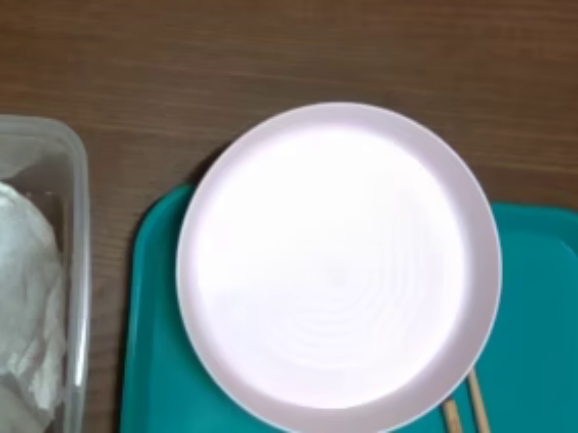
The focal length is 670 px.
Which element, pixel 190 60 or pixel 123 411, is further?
pixel 190 60

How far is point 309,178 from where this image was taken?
40.0 cm

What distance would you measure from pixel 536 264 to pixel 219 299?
0.209 metres

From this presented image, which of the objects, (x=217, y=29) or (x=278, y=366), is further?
(x=217, y=29)

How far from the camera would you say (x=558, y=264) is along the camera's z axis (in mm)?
458

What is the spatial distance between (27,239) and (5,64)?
4.41 inches

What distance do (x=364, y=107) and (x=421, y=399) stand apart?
0.170 meters

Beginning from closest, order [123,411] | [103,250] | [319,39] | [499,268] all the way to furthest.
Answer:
[123,411], [103,250], [499,268], [319,39]

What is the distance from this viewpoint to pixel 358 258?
1.324 feet

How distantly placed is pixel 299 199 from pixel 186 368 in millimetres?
118

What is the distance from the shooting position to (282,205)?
0.394 meters

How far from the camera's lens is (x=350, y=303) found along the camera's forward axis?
0.400 metres

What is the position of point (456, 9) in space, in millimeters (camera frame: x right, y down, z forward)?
(108, -137, 478)

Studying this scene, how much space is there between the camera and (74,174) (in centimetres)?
28.1

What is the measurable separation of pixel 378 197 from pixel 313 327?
8.6cm

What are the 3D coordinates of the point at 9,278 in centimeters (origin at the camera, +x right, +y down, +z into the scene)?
(-14.8, 3.3, 33.3)

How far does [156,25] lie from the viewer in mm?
410

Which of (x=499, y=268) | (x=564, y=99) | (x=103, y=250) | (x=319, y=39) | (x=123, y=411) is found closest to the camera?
(x=123, y=411)

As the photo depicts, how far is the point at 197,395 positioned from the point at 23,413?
97 millimetres

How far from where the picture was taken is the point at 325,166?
40.2 centimetres

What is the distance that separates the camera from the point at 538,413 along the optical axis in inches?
17.00

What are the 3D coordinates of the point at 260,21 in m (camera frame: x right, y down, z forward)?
(-0.020, -0.123, 0.432)

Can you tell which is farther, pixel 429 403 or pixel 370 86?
pixel 370 86
